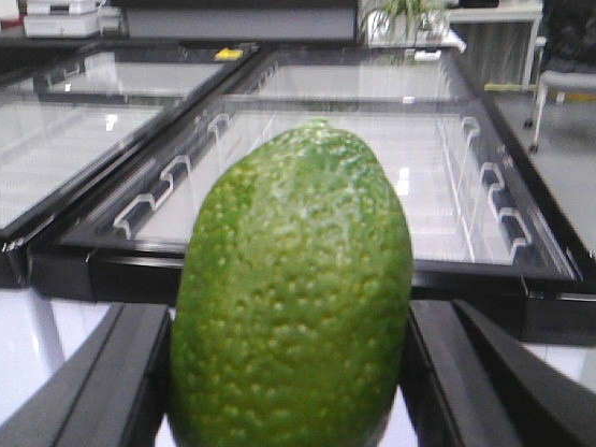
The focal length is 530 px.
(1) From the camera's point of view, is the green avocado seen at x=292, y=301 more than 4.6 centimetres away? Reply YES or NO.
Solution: YES
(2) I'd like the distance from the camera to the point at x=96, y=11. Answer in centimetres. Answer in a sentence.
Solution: The point at x=96, y=11 sits 321.3 centimetres from the camera.
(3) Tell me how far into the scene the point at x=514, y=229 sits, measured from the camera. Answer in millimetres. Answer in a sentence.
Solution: The point at x=514, y=229 has a depth from the camera of 875 millimetres.
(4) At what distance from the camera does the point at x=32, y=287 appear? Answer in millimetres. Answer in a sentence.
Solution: In this image, the depth of the point at x=32, y=287 is roughly 869 millimetres.
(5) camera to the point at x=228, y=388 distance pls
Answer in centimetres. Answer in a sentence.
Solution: In camera coordinates, the point at x=228, y=388 has a depth of 10.2 centimetres.
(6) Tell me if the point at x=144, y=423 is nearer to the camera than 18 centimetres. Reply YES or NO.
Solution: YES
